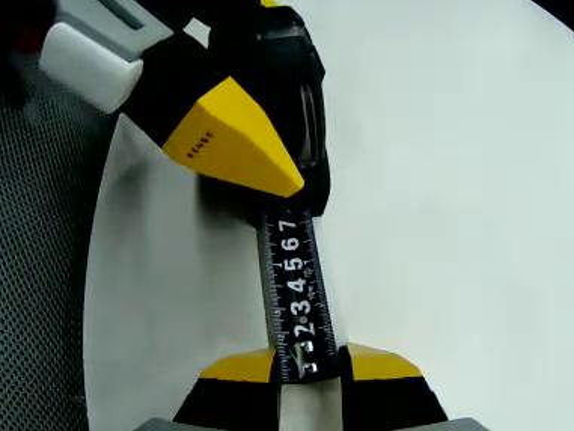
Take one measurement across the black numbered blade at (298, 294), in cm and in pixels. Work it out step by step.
Real size ≈ 2.4 cm
Endpoints: (266, 301), (324, 290)
Size in the image = sqrt((324 - 266)^2 + (301 - 290)^2) = 59 px
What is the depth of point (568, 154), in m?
0.17
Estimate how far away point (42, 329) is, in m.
0.13
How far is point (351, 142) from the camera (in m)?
0.19
